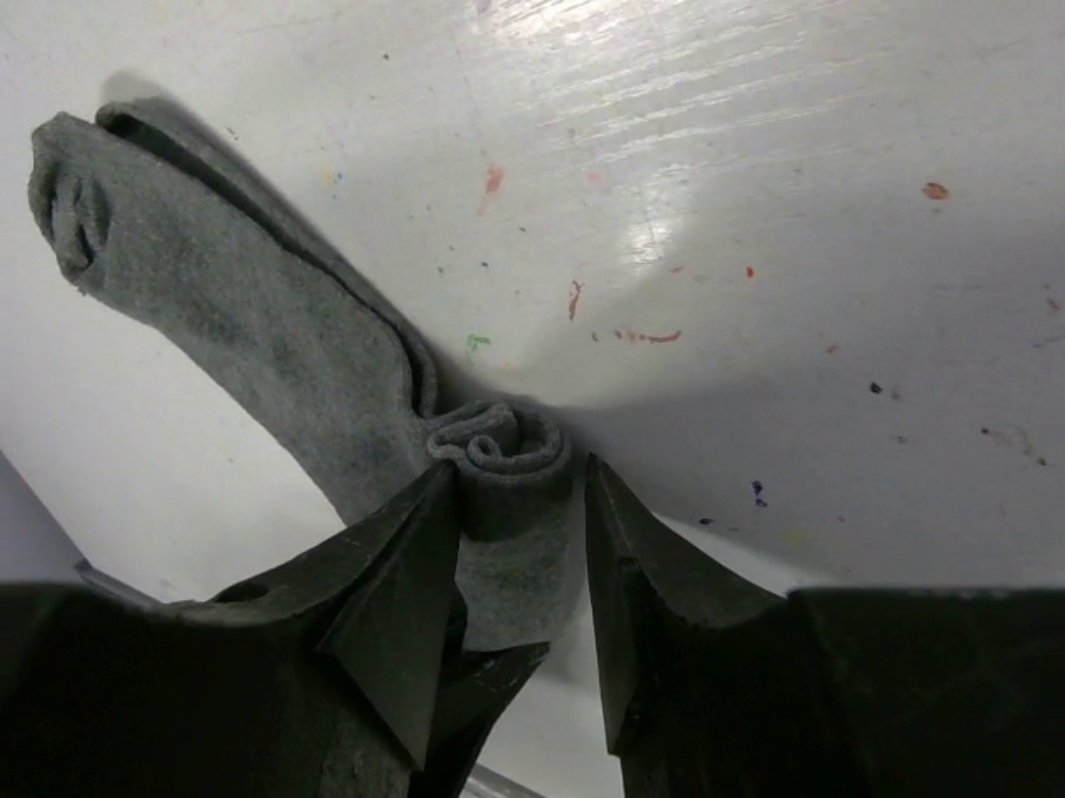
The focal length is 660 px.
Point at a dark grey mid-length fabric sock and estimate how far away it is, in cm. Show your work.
Location: (157, 223)
Edge pixels: (57, 118), (561, 582)
Size in pixels = sqrt((561 - 57)^2 + (582 - 118)^2) = 685 px
Real size: about 18.0 cm
Distance from the camera = focal length * real size / size in pixels = 660 * 18.0 / 685 = 17.3 cm
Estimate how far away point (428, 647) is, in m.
0.11
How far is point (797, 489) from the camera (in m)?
0.12
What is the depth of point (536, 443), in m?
0.15
